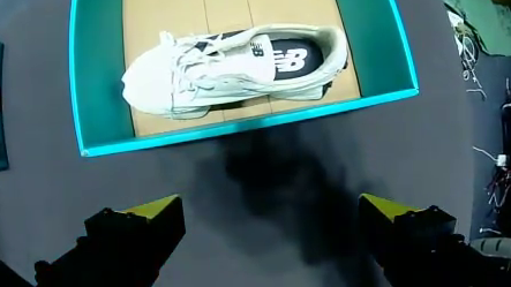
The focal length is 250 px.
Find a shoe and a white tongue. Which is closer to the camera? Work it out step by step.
Shoe: pixel (282, 60), depth ≈ 30.8 cm
White tongue: pixel (250, 60), depth ≈ 26.4 cm
Depths: 26.4 < 30.8
Closer to the camera: white tongue
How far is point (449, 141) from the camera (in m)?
0.389
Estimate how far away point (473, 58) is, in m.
1.241
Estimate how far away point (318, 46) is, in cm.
30.8
